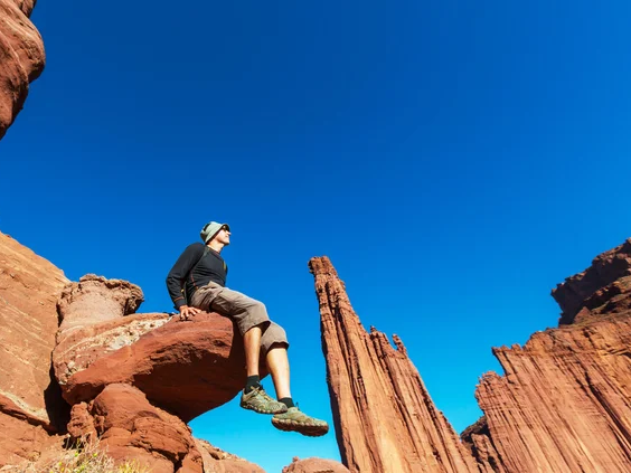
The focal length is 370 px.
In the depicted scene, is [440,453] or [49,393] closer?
[49,393]

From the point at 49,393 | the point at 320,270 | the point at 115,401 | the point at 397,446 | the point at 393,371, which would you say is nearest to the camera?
the point at 115,401

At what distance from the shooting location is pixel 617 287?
48.8m

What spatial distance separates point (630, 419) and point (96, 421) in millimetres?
52256

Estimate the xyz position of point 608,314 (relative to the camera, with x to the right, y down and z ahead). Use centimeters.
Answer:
(3660, 980, 4753)

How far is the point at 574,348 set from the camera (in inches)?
1806

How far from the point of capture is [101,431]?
395 cm

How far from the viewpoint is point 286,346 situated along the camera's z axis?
3.99 m

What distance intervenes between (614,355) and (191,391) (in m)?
54.3

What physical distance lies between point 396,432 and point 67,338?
38503 mm

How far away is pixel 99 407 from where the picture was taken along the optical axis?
4.18 m

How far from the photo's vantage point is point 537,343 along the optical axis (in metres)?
48.3

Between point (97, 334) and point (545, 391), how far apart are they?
51159 mm

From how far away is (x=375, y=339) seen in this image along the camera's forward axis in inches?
1828

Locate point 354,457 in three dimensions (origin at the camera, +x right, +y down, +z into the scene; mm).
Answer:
(3442, 19969, 33844)

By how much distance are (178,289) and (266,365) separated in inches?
54.5

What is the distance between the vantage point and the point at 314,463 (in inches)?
639

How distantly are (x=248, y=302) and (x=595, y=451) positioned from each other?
4957cm

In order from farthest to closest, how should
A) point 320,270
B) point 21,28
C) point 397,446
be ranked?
1. point 320,270
2. point 397,446
3. point 21,28

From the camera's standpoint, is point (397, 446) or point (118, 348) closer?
point (118, 348)

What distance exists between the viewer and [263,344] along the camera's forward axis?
3.96 meters

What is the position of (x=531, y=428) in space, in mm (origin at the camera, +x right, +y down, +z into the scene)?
(23336, 20780, 40851)

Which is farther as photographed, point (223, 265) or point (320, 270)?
point (320, 270)
